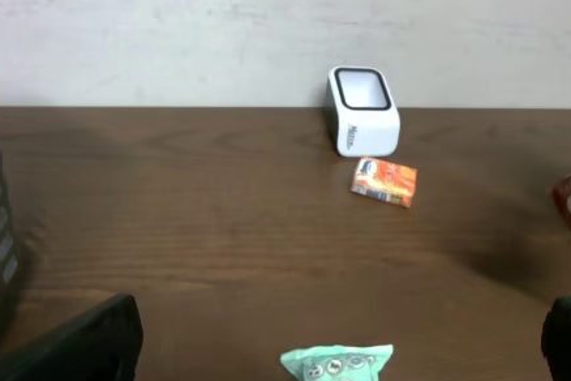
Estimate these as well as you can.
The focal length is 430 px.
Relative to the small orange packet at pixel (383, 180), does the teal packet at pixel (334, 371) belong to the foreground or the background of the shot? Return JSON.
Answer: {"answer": "the foreground"}
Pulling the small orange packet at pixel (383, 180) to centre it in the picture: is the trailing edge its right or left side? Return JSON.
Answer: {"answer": "right"}
